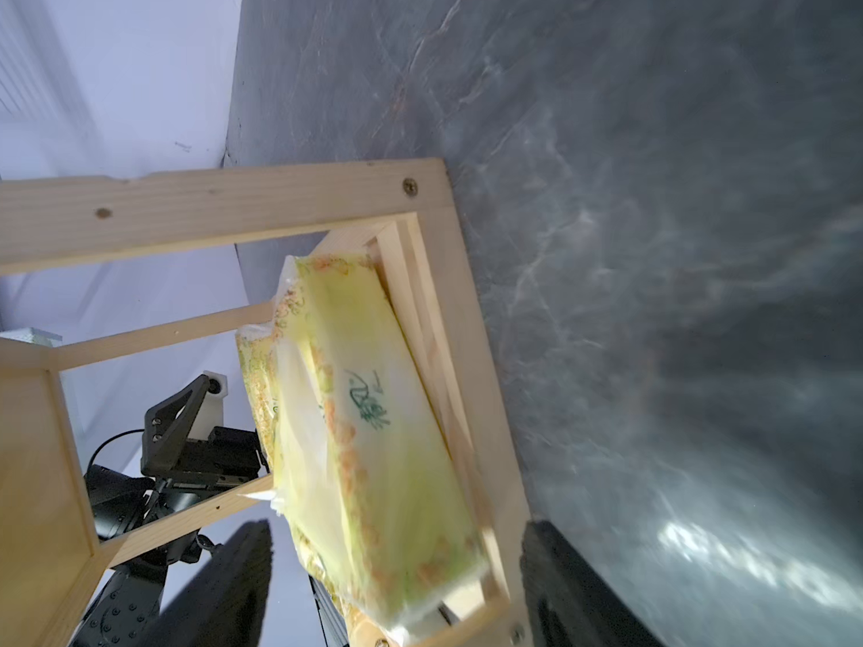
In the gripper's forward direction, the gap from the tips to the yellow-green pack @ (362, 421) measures 5.0 cm.
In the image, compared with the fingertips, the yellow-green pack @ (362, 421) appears higher.
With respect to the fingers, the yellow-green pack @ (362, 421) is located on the left.
